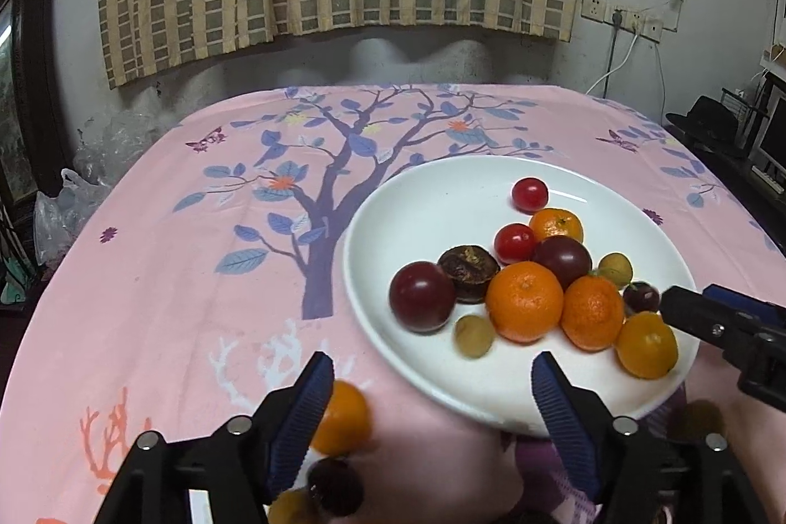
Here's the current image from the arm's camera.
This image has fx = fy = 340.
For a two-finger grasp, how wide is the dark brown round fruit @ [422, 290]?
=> 3.6 cm
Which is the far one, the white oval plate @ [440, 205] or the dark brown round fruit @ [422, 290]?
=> the white oval plate
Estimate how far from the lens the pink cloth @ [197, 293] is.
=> 21.4 cm
